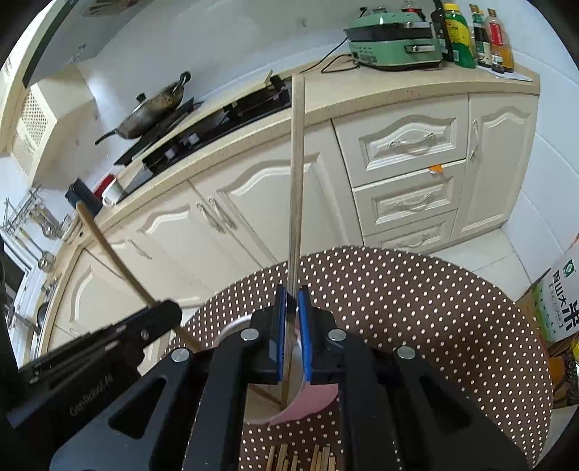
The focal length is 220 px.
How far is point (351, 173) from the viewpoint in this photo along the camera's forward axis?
0.561 m

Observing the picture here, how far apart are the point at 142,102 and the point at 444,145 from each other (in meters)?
0.952

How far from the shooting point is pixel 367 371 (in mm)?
57

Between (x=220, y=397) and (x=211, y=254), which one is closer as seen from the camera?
(x=220, y=397)

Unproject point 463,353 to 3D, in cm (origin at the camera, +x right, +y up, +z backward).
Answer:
(17.4, -11.7, -14.8)

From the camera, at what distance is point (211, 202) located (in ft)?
2.041

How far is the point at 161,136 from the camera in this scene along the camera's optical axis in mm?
583

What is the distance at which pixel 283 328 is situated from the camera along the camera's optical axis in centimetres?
8.6

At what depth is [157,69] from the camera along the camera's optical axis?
2.282 feet

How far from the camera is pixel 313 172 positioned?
0.560 meters

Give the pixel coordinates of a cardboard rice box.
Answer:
[564, 300]

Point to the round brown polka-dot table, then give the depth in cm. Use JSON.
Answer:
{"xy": [415, 308], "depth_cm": 20.3}

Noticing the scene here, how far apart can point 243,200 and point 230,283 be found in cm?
50.3

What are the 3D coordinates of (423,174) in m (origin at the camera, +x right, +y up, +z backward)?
(0.397, 0.182, -0.553)

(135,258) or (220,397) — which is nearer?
(220,397)

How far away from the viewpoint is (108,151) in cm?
98.7

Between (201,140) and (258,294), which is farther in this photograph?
(201,140)

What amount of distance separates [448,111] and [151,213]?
3.076 ft

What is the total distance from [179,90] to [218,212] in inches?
19.45
